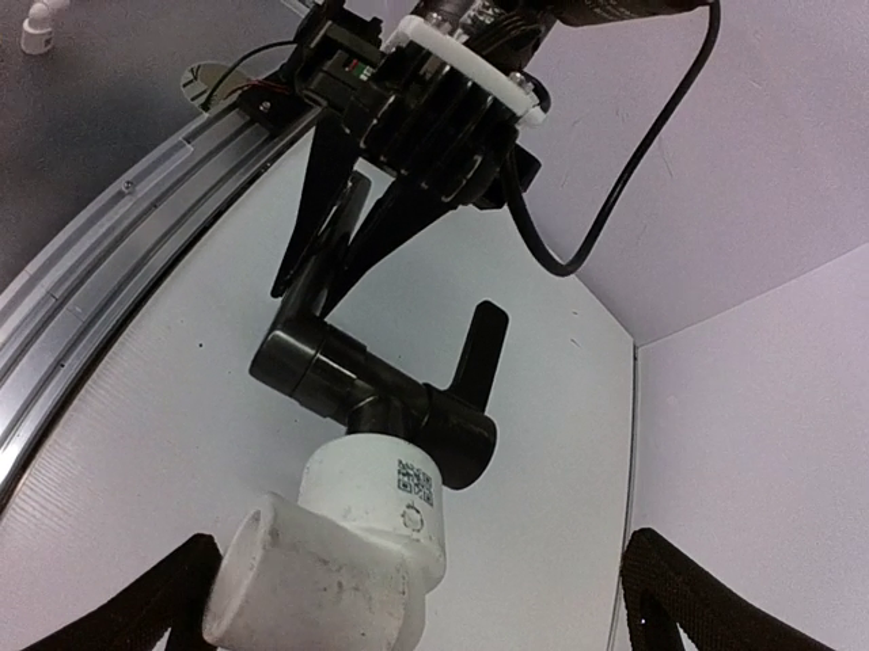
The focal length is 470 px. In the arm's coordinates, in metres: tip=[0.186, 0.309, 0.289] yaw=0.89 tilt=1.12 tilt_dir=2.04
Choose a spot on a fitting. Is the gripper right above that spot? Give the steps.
Fitting: at (340, 555)
Where the gripper would land: (434, 560)
Gap right in the image: about -0.027 m
Gap up in the image: about 0.001 m
Image right, in the arm's axes = (cos(yaw), sin(yaw)) = (cos(0.89), sin(0.89)) = (0.629, 0.777)
Image up, in the arm's axes = (-sin(yaw), cos(yaw)) = (-0.777, 0.629)
Move = gap right * image right + gap up * image up = -0.027 * (0.629, 0.777) + 0.001 * (-0.777, 0.629) = (-0.018, -0.020) m
New position = tip + move = (0.186, 0.309) + (-0.018, -0.020) = (0.168, 0.289) m
Length of the move = sqrt((-0.018)^2 + (-0.020)^2) = 0.027 m
Lined up (within 0.02 m)? 0.027 >= 0.02, so no
